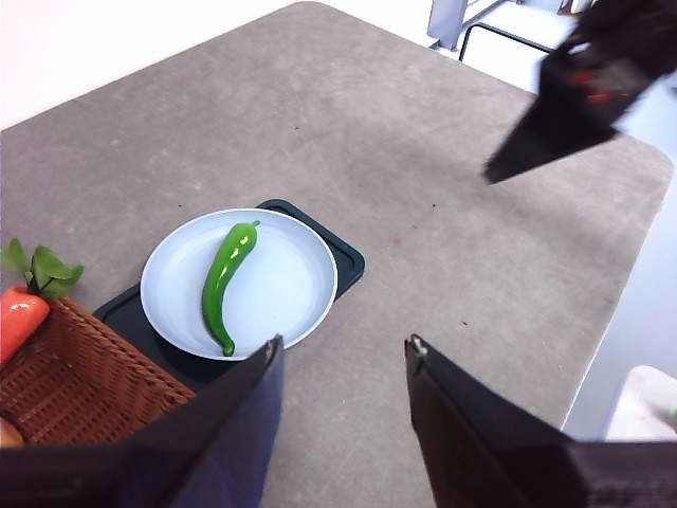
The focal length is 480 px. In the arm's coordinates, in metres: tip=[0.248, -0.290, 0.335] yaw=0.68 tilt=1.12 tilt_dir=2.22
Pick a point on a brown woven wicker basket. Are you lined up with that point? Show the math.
Brown woven wicker basket: at (78, 386)
Where the gripper would land, going straight down: below the picture
Gap right in the picture ≈ -0.219 m
Gap up in the picture ≈ 0.141 m
Picture right, in the arm's axes = (cos(yaw), sin(yaw)) = (cos(0.68), sin(0.68)) = (0.778, 0.629)
Picture up, in the arm's axes = (-sin(yaw), cos(yaw)) = (-0.629, 0.778)
Move = gap right × picture right + gap up × picture up = -0.219 × (0.778, 0.629) + 0.141 × (-0.629, 0.778) = (-0.259, -0.028) m
New position = tip + move = (0.248, -0.290) + (-0.259, -0.028) = (-0.011, -0.318) m
Length of the move = √((-0.259)² + (-0.028)²) = 0.261 m
Lined up (within 0.02 m)? 0.261 ≥ 0.02, so no
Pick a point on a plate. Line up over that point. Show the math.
Plate: at (280, 291)
Where the gripper would land, going straight down: below the picture
Gap right in the picture ≈ -0.052 m
Gap up in the picture ≈ 0.266 m
Picture right, in the arm's axes = (cos(yaw), sin(yaw)) = (cos(0.68), sin(0.68)) = (0.778, 0.629)
Picture up, in the arm's axes = (-sin(yaw), cos(yaw)) = (-0.629, 0.778)
Move = gap right × picture right + gap up × picture up = -0.052 × (0.778, 0.629) + 0.266 × (-0.629, 0.778) = (-0.208, 0.174) m
New position = tip + move = (0.248, -0.290) + (-0.208, 0.174) = (0.040, -0.116) m
Length of the move = √((-0.208)² + 0.174²) = 0.271 m
Lined up before the move (within 0.02 m)? 0.271 ≥ 0.02, so no
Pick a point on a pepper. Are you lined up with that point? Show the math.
Pepper: at (238, 243)
Where the gripper would land, going straight down: below the picture
Gap right in the picture ≈ -0.105 m
Gap up in the picture ≈ 0.316 m
Picture right, in the arm's axes = (cos(yaw), sin(yaw)) = (cos(0.68), sin(0.68)) = (0.778, 0.629)
Picture up, in the arm's axes = (-sin(yaw), cos(yaw)) = (-0.629, 0.778)
Move = gap right × picture right + gap up × picture up = -0.105 × (0.778, 0.629) + 0.316 × (-0.629, 0.778) = (-0.280, 0.180) m
New position = tip + move = (0.248, -0.290) + (-0.280, 0.180) = (-0.032, -0.110) m
Length of the move = √((-0.280)² + 0.180²) = 0.333 m
Lined up (within 0.02 m)? 0.333 ≥ 0.02, so no
